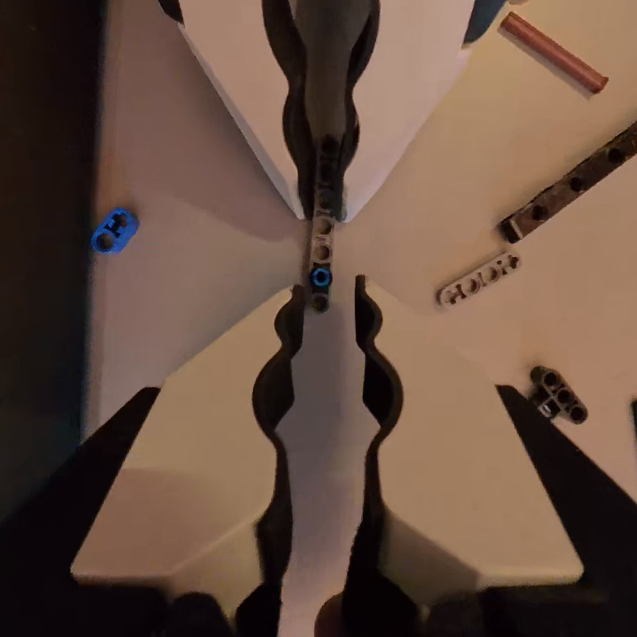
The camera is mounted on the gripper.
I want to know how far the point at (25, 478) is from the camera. 14.6 centimetres
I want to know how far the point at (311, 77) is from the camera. 16.2 centimetres
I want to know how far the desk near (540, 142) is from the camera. 17.0 centimetres
